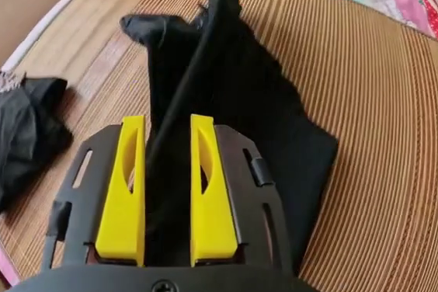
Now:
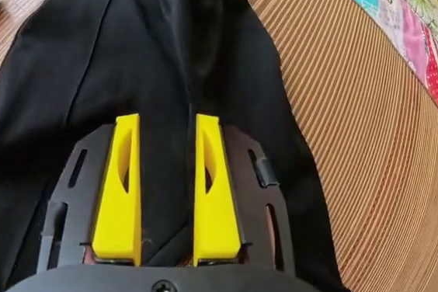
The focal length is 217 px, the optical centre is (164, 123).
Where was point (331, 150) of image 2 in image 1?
[358, 122]
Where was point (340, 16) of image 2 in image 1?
[332, 16]
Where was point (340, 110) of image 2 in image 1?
[355, 90]
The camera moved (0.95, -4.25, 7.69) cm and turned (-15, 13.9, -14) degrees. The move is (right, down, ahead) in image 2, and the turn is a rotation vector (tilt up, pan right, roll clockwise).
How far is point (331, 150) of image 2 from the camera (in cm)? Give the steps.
Same point in image 1: (358, 122)
Lens distortion: too large to triangulate
Depth: about 21.2 cm
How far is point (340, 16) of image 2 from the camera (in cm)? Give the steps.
Same point in image 1: (332, 16)
Lens distortion: too large to triangulate
Depth: about 26.0 cm
